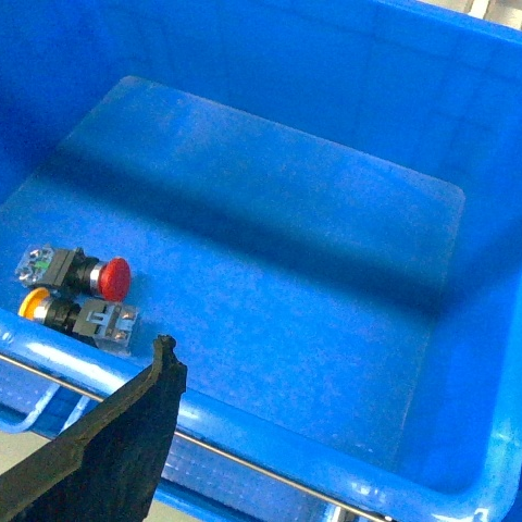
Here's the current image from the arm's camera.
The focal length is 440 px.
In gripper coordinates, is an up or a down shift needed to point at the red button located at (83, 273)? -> down
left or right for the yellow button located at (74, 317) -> left
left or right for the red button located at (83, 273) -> left
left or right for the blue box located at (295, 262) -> left
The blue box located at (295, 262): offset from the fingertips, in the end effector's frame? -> left by 3.9 cm, down by 12.0 cm and forward by 26.7 cm
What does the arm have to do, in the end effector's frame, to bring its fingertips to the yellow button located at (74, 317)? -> left by 19.2 cm, down by 11.5 cm and forward by 17.5 cm
